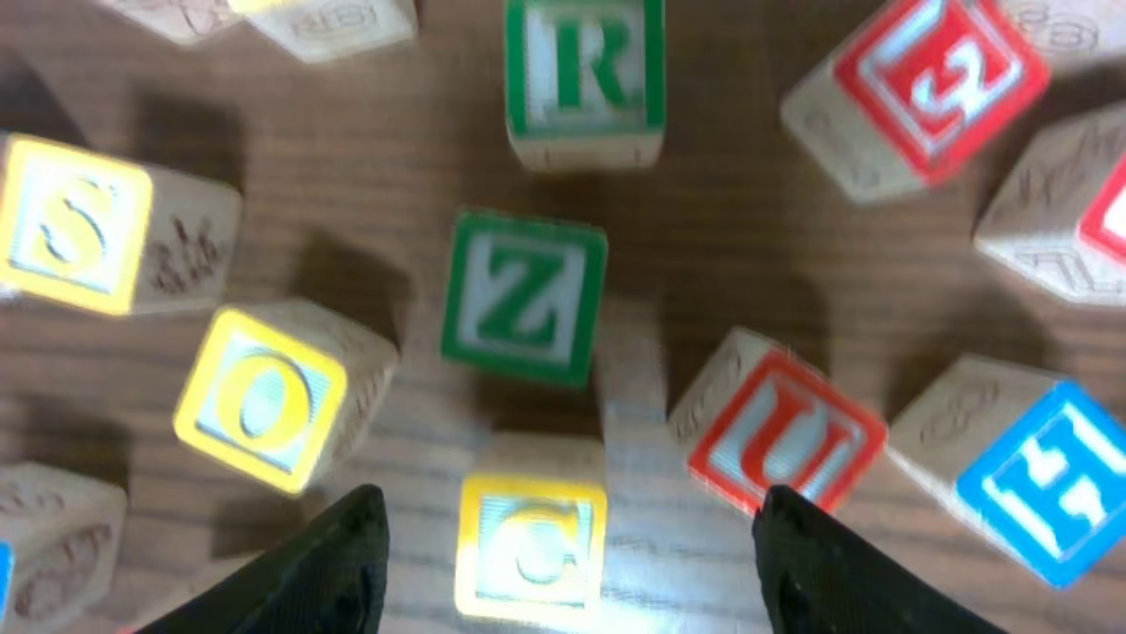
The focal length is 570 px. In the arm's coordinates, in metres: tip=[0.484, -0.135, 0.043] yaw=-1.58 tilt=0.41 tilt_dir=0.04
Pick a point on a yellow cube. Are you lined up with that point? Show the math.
Yellow cube: at (533, 492)
Where the gripper would land: (564, 485)
Gap right in the image ≈ -0.006 m
Gap up in the image ≈ -0.001 m
Image right, in the arm's axes = (cos(yaw), sin(yaw)) = (cos(-1.58), sin(-1.58)) = (-0.009, -1.000)
Image up, in the arm's axes = (-sin(yaw), cos(yaw)) = (1.000, -0.009)
Move = gap right * image right + gap up * image up = -0.006 * (-0.009, -1.000) + (-0.001) * (1.000, -0.009) = (-0.001, 0.006) m
Target = tip + move = (0.484, -0.135) + (-0.001, 0.006) = (0.483, -0.129) m
Distance to move = sqrt((-0.001)^2 + 0.006^2) = 0.006 m
Lined up (within 0.02 m)? 0.006 < 0.02, so yes
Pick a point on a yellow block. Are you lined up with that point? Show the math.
Yellow block: at (268, 384)
Where the gripper would land: (564, 485)
Gap right in the image ≈ -0.059 m
Gap up in the image ≈ 0.019 m
Image right, in the arm's axes = (cos(yaw), sin(yaw)) = (cos(-1.58), sin(-1.58)) = (-0.009, -1.000)
Image up, in the arm's axes = (-sin(yaw), cos(yaw)) = (1.000, -0.009)
Move = gap right * image right + gap up * image up = -0.059 * (-0.009, -1.000) + 0.019 * (1.000, -0.009) = (0.020, 0.059) m
Target = tip + move = (0.484, -0.135) + (0.020, 0.059) = (0.504, -0.076) m
Distance to move = sqrt(0.020^2 + 0.059^2) = 0.062 m
Lined up (within 0.02 m)? 0.062 >= 0.02, so no
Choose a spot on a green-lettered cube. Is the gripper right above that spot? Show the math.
Green-lettered cube: at (530, 263)
Where the gripper would land: (564, 485)
Gap right in the image ≈ -0.006 m
Gap up in the image ≈ 0.044 m
Image right, in the arm's axes = (cos(yaw), sin(yaw)) = (cos(-1.58), sin(-1.58)) = (-0.009, -1.000)
Image up, in the arm's axes = (-sin(yaw), cos(yaw)) = (1.000, -0.009)
Move = gap right * image right + gap up * image up = -0.006 * (-0.009, -1.000) + 0.044 * (1.000, -0.009) = (0.044, 0.006) m
Target = tip + move = (0.484, -0.135) + (0.044, 0.006) = (0.528, -0.129) m
Distance to move = sqrt(0.044^2 + 0.006^2) = 0.044 m
Lined up (within 0.02 m)? 0.044 >= 0.02, so no
